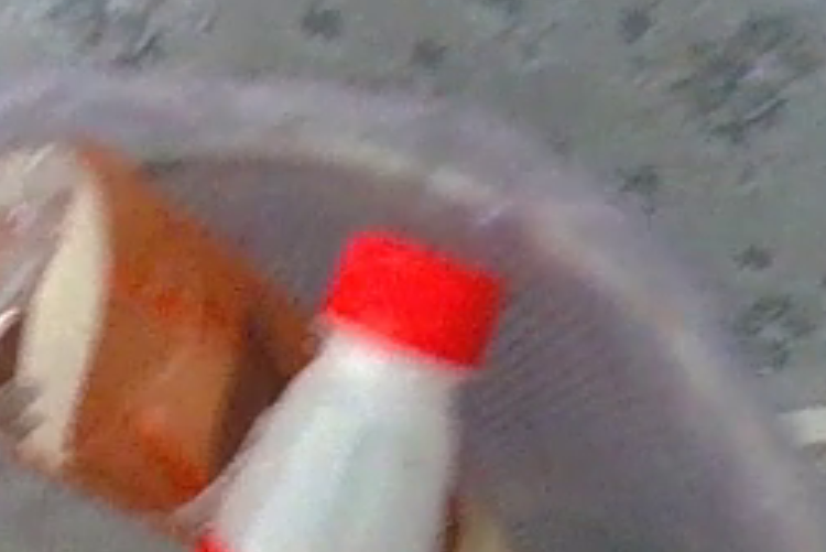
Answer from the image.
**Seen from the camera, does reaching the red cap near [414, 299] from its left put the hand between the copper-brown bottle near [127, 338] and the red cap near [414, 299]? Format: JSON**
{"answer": "yes"}

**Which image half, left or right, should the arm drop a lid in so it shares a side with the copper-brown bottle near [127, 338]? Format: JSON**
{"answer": "left"}

